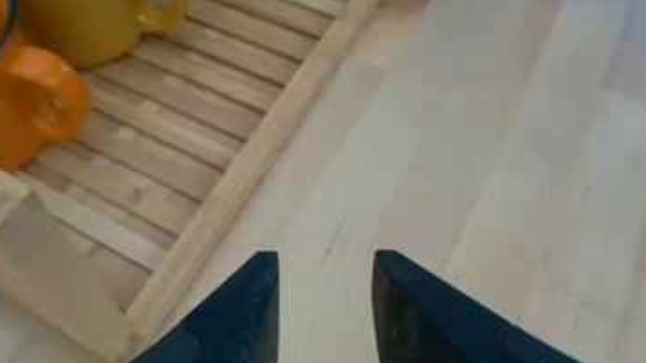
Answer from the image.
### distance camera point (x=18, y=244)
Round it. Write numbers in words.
Eighteen centimetres

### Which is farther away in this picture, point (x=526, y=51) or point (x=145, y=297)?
Point (x=526, y=51)

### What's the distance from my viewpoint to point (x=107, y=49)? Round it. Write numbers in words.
Forty centimetres

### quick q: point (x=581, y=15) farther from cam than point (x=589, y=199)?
Yep

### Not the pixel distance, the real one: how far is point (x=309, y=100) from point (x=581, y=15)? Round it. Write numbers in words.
Twenty-four centimetres

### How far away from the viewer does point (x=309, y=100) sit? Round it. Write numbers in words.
Forty centimetres

